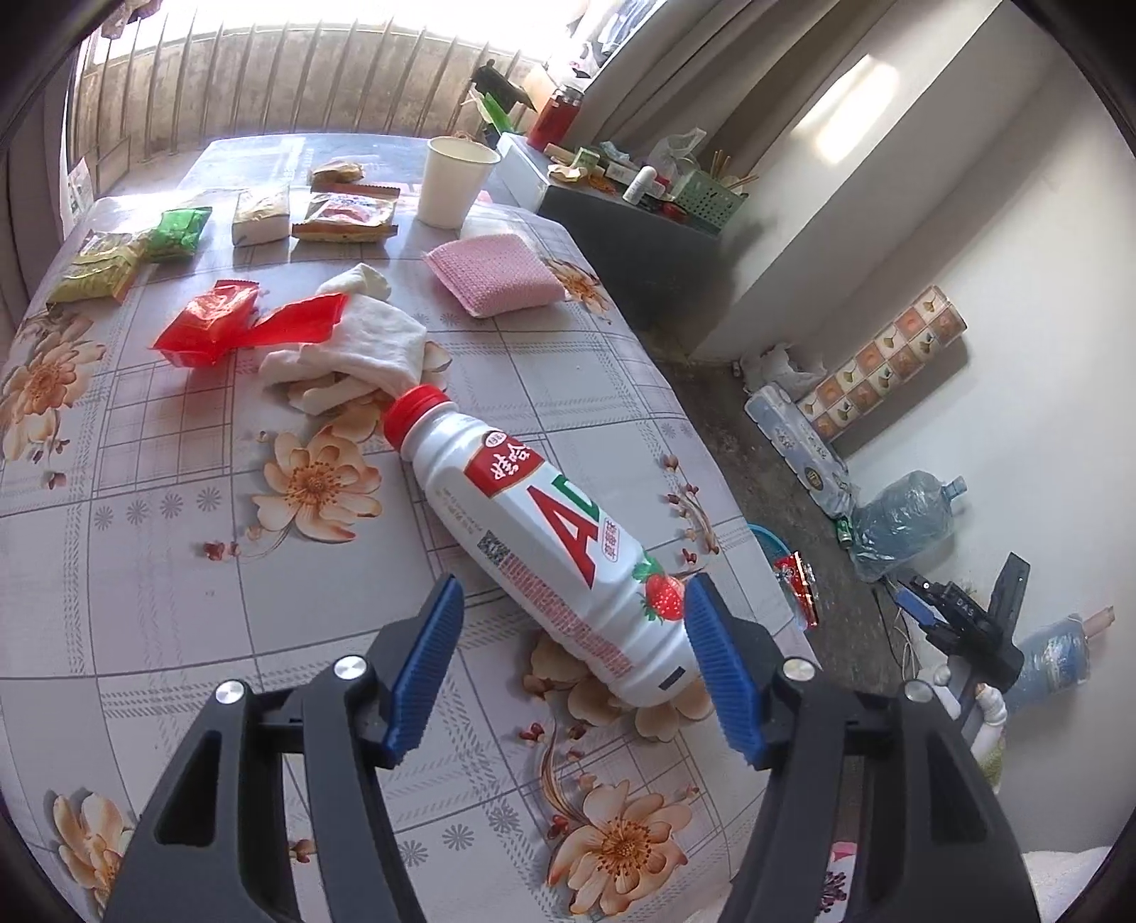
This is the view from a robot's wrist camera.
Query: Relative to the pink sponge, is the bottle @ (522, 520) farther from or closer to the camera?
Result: closer
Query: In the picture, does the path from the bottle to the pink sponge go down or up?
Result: up
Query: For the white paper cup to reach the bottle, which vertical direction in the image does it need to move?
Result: down
